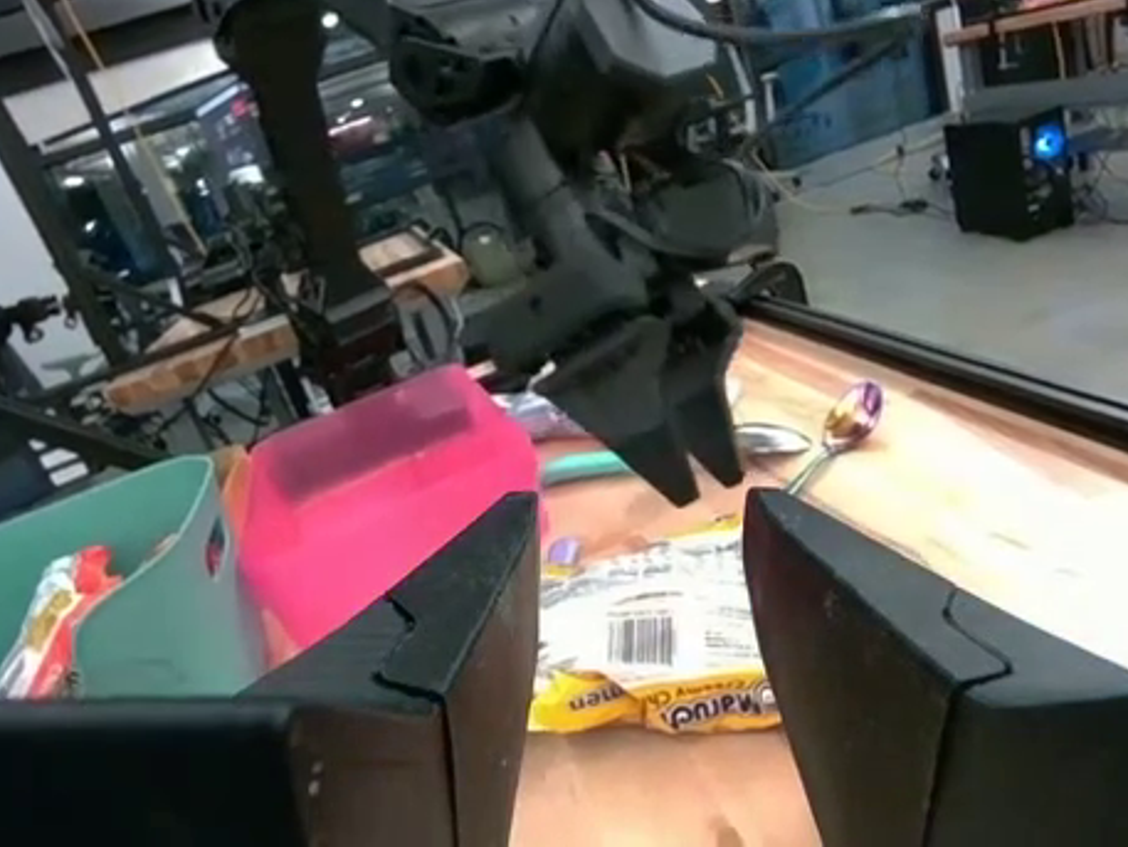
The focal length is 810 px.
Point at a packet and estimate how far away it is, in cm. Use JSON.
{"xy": [647, 663], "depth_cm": 32.1}
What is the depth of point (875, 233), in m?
4.077
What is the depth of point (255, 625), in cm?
47.0
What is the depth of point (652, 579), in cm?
35.9
